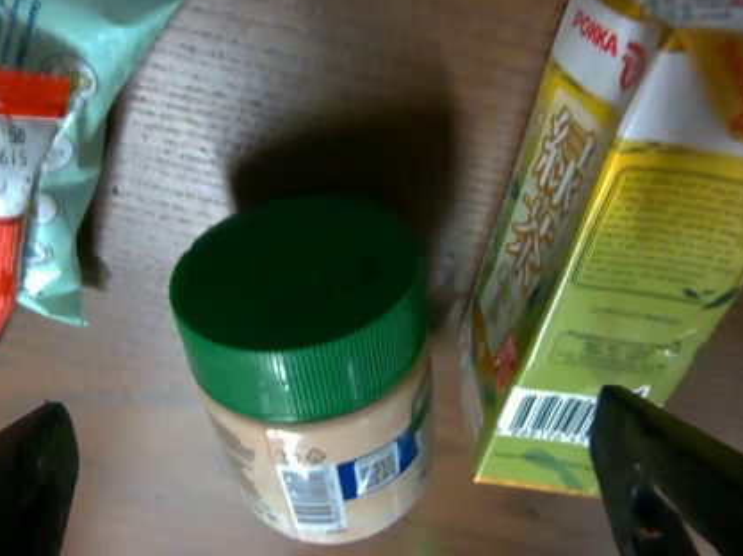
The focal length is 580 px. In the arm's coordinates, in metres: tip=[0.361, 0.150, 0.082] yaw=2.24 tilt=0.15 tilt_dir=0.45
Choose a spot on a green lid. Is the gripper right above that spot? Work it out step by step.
Green lid: pixel (296, 291)
Spot straight below the gripper: (331, 211)
Gap right in the picture ≈ -0.007 m
Gap up in the picture ≈ -0.006 m
Picture right, in the arm's axes = (cos(yaw), sin(yaw)) = (cos(2.24), sin(2.24)) = (-0.620, 0.784)
Picture up, in the arm's axes = (-sin(yaw), cos(yaw)) = (-0.784, -0.620)
Move = gap right × picture right + gap up × picture up = -0.007 × (-0.620, 0.784) + (-0.006) × (-0.784, -0.620) = (0.009, -0.002) m
New position = tip + move = (0.361, 0.150) + (0.009, -0.002) = (0.370, 0.148) m
Length of the move = √(0.009² + (-0.002)²) = 0.009 m
Lined up (within 0.02 m)? 0.009 < 0.02, so yes
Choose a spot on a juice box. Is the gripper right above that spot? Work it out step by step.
Juice box: pixel (704, 98)
Spot straight below the gripper: (331, 211)
Gap right in the picture ≈ 0.065 m
Gap up in the picture ≈ 0.047 m
Picture right, in the arm's axes = (cos(yaw), sin(yaw)) = (cos(2.24), sin(2.24)) = (-0.620, 0.784)
Picture up, in the arm's axes = (-sin(yaw), cos(yaw)) = (-0.784, -0.620)
Move = gap right × picture right + gap up × picture up = 0.065 × (-0.620, 0.784) + 0.047 × (-0.784, -0.620) = (-0.077, 0.022) m
New position = tip + move = (0.361, 0.150) + (-0.077, 0.022) = (0.284, 0.172) m
Length of the move = √((-0.077)² + 0.022²) = 0.080 m
Lined up (within 0.02 m)? 0.080 ≥ 0.02, so no
